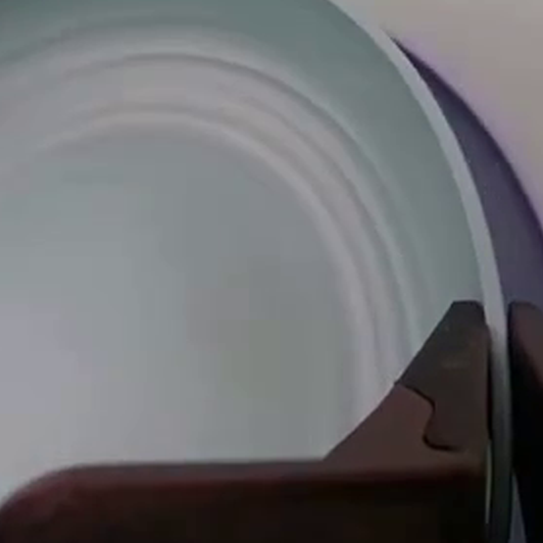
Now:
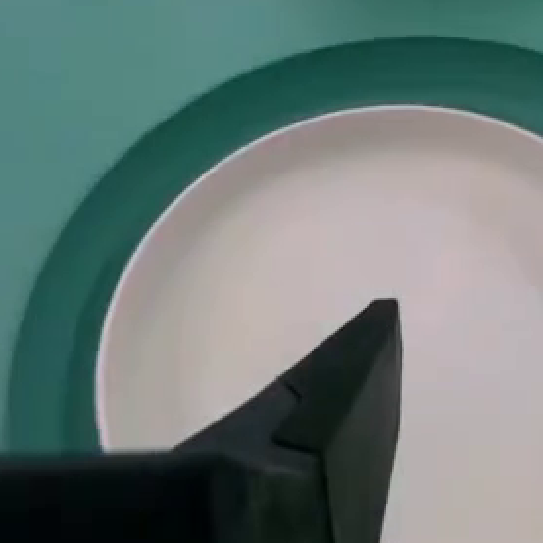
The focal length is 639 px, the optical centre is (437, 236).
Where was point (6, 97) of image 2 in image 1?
out of view
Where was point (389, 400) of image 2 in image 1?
on the gripper
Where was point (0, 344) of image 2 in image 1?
out of view
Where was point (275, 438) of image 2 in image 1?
on the gripper
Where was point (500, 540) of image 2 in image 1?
out of view
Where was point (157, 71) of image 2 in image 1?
out of view
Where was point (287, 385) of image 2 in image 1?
on the gripper
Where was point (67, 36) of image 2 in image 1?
out of view
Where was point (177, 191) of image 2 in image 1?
out of view
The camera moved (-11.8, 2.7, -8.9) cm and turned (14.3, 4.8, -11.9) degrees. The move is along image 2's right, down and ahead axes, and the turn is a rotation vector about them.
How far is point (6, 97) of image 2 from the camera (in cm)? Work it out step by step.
In image 1: out of view, so can't triangulate
Depth by eye: about 30.2 cm
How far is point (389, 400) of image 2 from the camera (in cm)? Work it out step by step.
In image 1: it moves with the camera, so can't triangulate
Depth by eye: about 8.7 cm
